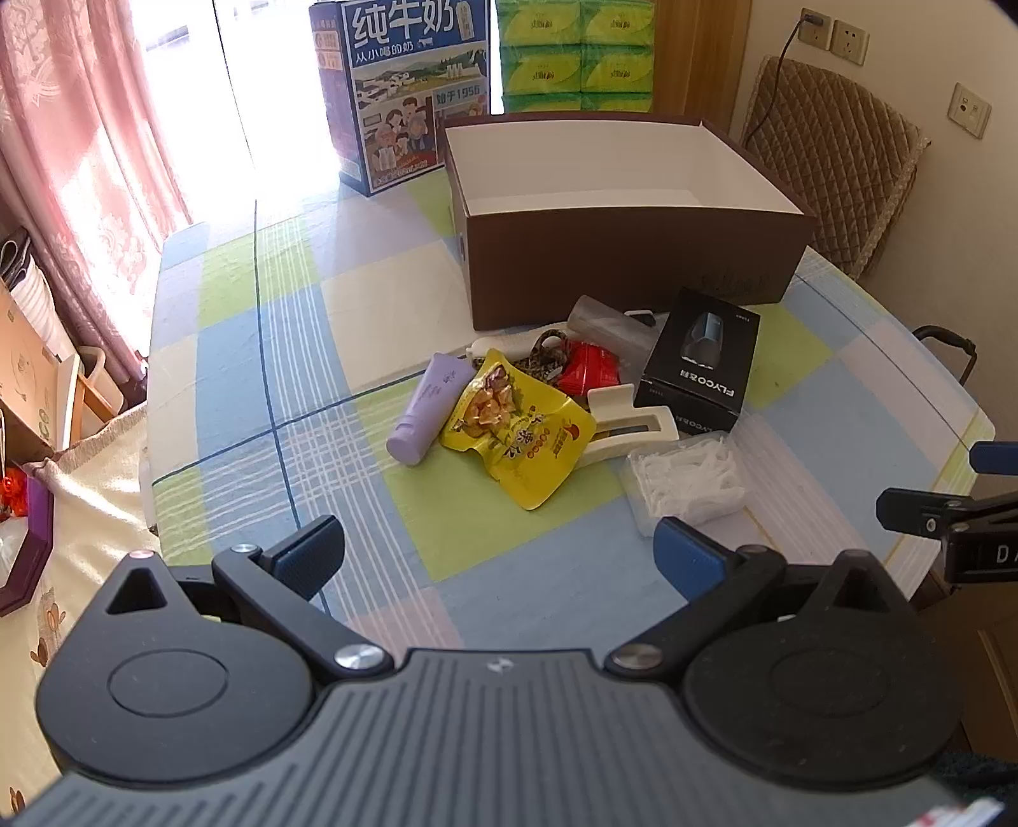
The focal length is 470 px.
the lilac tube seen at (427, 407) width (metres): 0.032
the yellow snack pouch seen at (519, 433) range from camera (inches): 12.6
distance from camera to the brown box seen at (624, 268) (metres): 0.387
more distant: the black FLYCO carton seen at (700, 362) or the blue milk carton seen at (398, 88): blue milk carton
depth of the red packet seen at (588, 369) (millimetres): 361
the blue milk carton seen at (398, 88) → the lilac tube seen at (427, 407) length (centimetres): 44.0
